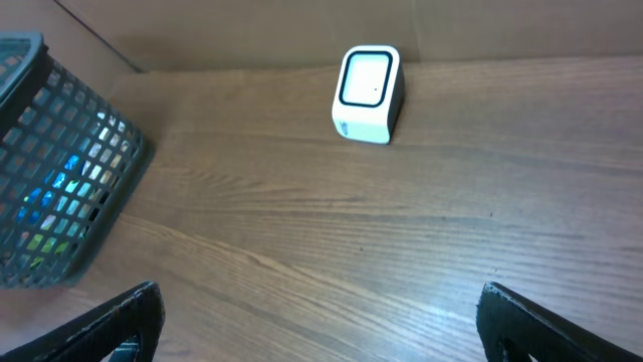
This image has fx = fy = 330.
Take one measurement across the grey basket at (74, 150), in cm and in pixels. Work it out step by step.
Physical span ≈ 39.3 cm
Edges: (75, 76), (75, 282)
Span in pixels = 282 − 76 = 206 px
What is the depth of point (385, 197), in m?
0.468
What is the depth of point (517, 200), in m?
0.398
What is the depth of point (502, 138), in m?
0.439
